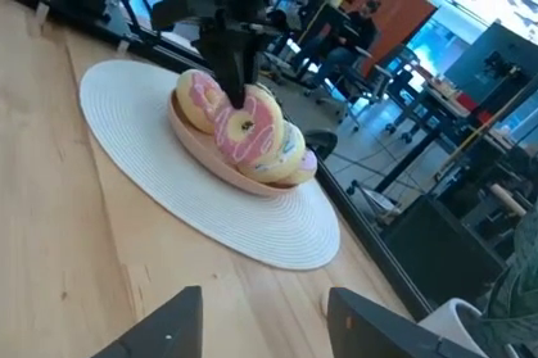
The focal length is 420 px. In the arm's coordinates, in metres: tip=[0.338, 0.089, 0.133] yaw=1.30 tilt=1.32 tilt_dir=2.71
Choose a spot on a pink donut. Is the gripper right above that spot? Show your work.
Pink donut: at (251, 126)
Spot straight below the gripper: below the picture
Offset right in the picture ≈ 0.064 m
Offset up in the picture ≈ 0.365 m
Picture right, in the arm's axes = (cos(yaw), sin(yaw)) = (cos(1.30), sin(1.30)) = (0.267, 0.964)
Picture up, in the arm's axes = (-sin(yaw), cos(yaw)) = (-0.964, 0.267)
Move = offset right × picture right + offset up × picture up = 0.064 × (0.267, 0.964) + 0.365 × (-0.964, 0.267) = (-0.335, 0.159) m
New position = tip + move = (0.338, 0.089) + (-0.335, 0.159) = (0.003, 0.248) m
Length of the move = √((-0.335)² + 0.159²) = 0.371 m
Lined up (within 0.02 m)? 0.371 ≥ 0.02, so no
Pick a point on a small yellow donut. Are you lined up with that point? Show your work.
Small yellow donut: at (199, 91)
Spot straight below the gripper: below the picture
Offset right in the picture ≈ 0.003 m
Offset up in the picture ≈ 0.416 m
Picture right, in the arm's axes = (cos(yaw), sin(yaw)) = (cos(1.30), sin(1.30)) = (0.267, 0.964)
Picture up, in the arm's axes = (-sin(yaw), cos(yaw)) = (-0.964, 0.267)
Move = offset right × picture right + offset up × picture up = 0.003 × (0.267, 0.964) + 0.416 × (-0.964, 0.267) = (-0.400, 0.114) m
New position = tip + move = (0.338, 0.089) + (-0.400, 0.114) = (-0.062, 0.203) m
Length of the move = √((-0.400)² + 0.114²) = 0.416 m
Lined up (within 0.02 m)? 0.416 ≥ 0.02, so no
